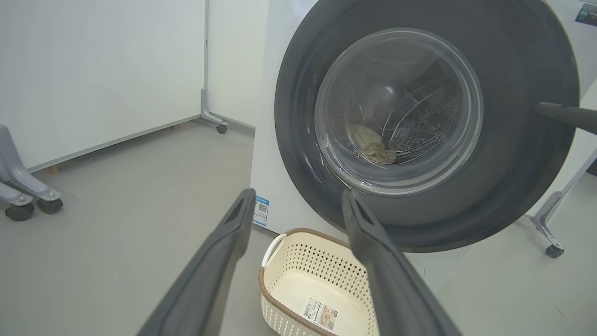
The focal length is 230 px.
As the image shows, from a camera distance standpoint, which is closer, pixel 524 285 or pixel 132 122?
pixel 524 285

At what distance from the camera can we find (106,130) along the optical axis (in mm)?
950

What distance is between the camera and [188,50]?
1.213 metres

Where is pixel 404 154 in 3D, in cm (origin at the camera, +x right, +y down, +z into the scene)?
(24.1, -2.0, 51.6)

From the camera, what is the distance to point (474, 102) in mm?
406

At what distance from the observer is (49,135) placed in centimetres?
76.6

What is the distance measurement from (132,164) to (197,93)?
604 mm

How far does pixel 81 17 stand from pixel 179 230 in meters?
0.798

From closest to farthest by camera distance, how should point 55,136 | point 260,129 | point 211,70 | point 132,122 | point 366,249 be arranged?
point 366,249 < point 260,129 < point 55,136 < point 132,122 < point 211,70

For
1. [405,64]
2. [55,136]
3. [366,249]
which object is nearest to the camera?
[366,249]

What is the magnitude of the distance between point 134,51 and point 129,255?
83.6 cm

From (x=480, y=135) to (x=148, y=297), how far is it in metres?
0.786

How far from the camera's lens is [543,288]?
0.746 m

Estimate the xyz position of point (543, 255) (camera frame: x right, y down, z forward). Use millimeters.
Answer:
(1039, 391, 910)

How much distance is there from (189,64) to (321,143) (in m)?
1.088

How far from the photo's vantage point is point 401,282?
0.063 meters

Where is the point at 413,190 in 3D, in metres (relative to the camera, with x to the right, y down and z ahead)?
(0.250, 0.060, 0.494)

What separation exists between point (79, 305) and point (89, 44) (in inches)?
33.50

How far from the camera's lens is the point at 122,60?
912mm

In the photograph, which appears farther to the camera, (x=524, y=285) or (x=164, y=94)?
(x=164, y=94)

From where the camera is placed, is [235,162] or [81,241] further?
[235,162]

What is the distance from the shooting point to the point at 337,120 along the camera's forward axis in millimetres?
546

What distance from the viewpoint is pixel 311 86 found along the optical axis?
50.2 cm
